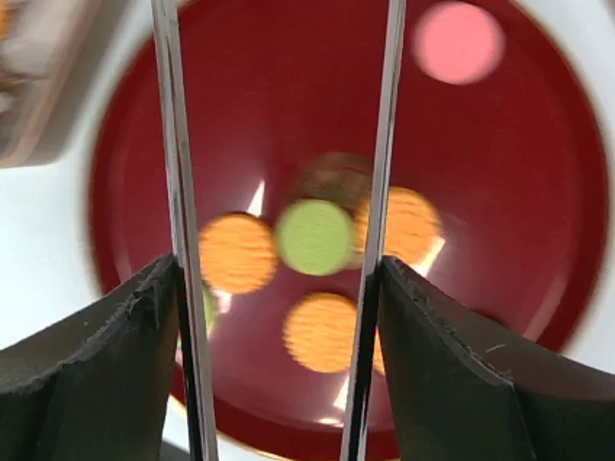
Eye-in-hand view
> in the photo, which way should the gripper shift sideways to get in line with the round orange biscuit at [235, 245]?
left
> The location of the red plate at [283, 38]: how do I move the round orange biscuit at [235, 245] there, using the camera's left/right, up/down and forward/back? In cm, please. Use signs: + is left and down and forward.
-2.8, -12.2, -0.3
